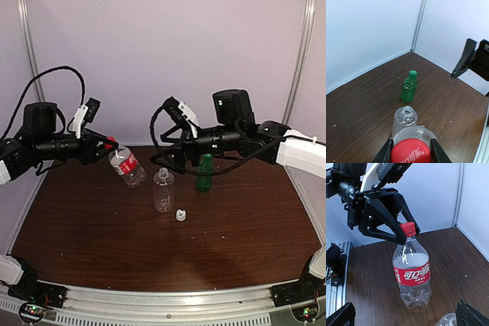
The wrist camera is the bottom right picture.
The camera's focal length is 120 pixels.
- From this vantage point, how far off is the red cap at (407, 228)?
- 6.7 inches
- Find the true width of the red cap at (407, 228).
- 0.7 inches
